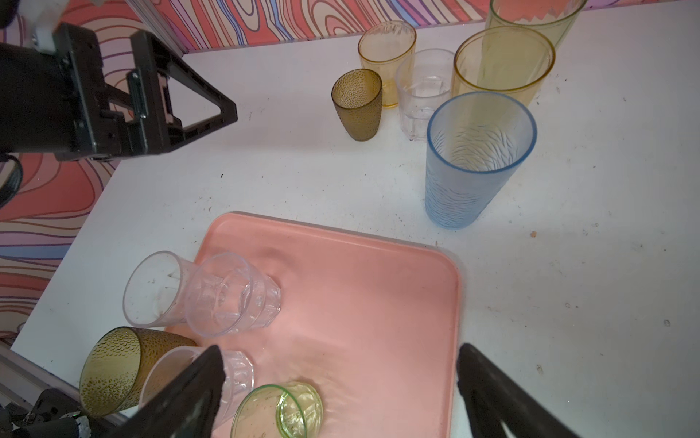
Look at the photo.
**Question:** How far is point x=296, y=192 from point x=371, y=302, in cm? Digits only.
**Answer:** 20.0

**Question:** What's the distance to point x=516, y=254 from the camera position, in cm? Digits only.
**Answer:** 28.9

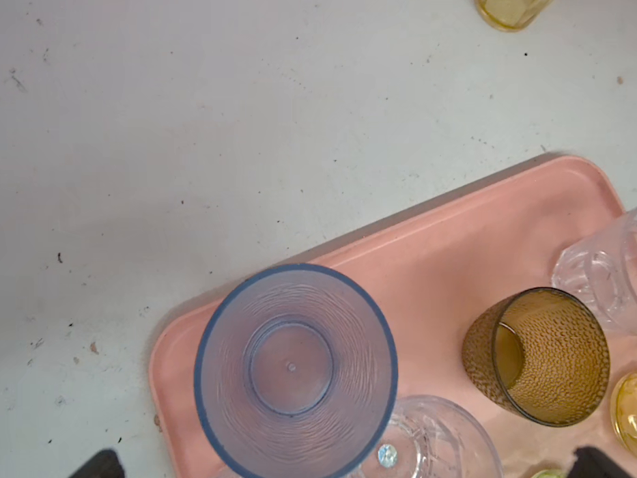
**Question:** How far is point x=11, y=201 from point x=59, y=291, in cm? Digits only.
**Answer:** 7.2

**Question:** What's the distance to point x=577, y=323 from the camera position, in cm? Digits only.
**Answer:** 28.0

